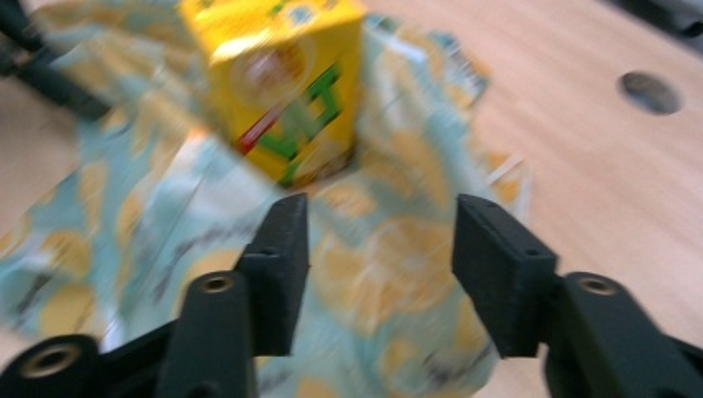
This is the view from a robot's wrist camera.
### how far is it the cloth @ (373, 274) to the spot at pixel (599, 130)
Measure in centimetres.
21.4

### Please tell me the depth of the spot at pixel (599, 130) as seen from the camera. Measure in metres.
0.270

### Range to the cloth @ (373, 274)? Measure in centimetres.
19.0

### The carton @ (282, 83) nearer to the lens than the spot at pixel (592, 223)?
Yep

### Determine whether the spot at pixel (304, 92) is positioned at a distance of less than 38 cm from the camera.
Yep

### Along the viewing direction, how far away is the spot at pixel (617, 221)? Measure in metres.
0.232

